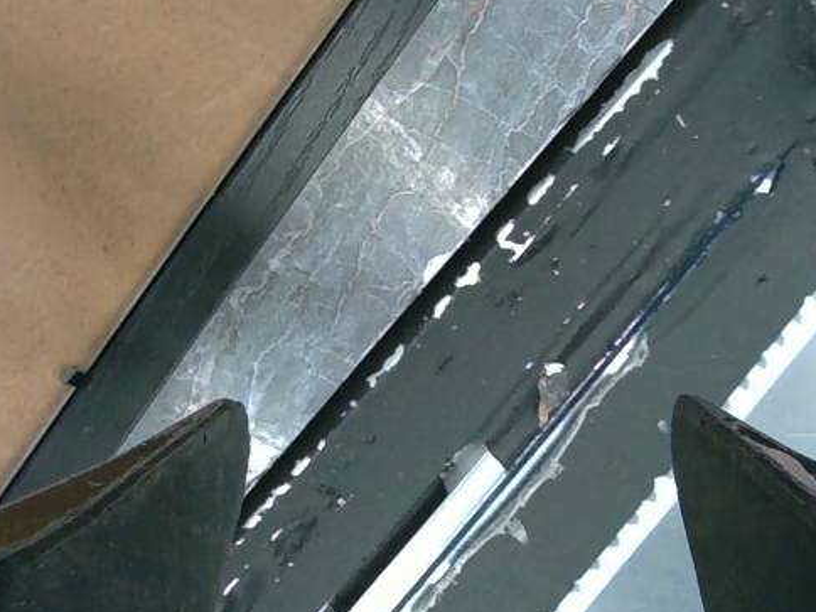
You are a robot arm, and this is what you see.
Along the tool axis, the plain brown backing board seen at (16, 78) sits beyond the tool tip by 6 cm.
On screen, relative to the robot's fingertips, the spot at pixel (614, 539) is lower.
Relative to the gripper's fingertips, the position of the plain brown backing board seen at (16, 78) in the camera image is higher.
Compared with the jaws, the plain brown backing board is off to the left.
